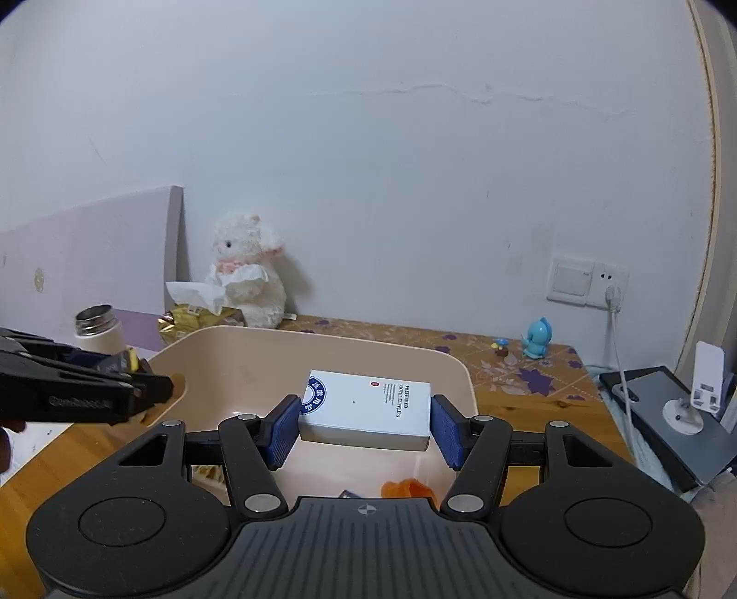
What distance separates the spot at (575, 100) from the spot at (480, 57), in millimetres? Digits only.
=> 178
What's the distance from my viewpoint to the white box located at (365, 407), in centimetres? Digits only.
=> 12.5
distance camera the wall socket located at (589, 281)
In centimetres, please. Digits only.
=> 52.6
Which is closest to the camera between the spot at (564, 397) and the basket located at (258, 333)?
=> basket located at (258, 333)
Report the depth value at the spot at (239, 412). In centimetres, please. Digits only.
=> 37.6
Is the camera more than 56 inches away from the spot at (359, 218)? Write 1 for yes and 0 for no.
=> 0
